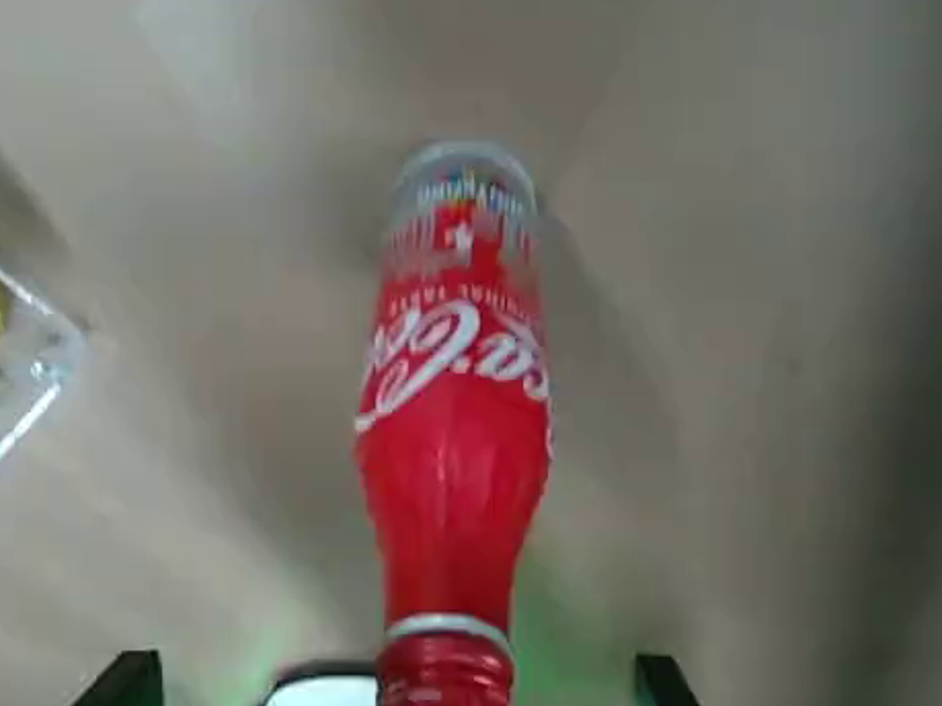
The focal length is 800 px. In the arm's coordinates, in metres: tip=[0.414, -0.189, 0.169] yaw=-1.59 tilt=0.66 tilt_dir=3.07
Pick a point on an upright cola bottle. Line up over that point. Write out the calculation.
Upright cola bottle: pixel (454, 491)
Where the gripper would land: (408, 603)
Offset right in the image: about 0.009 m
Offset up in the image: about 0.004 m
Image right, in the arm's axes = (cos(yaw), sin(yaw)) = (cos(-1.59), sin(-1.59)) = (-0.019, -1.000)
Image up, in the arm's axes = (-sin(yaw), cos(yaw)) = (1.000, -0.019)
Move = offset right * image right + offset up * image up = 0.009 * (-0.019, -1.000) + 0.004 * (1.000, -0.019) = (0.004, -0.009) m
Target = tip + move = (0.414, -0.189) + (0.004, -0.009) = (0.418, -0.198) m
Distance to move = sqrt(0.004^2 + (-0.009)^2) = 0.010 m
Lined up to begin with (within 0.02 m)? 0.010 < 0.02, so yes
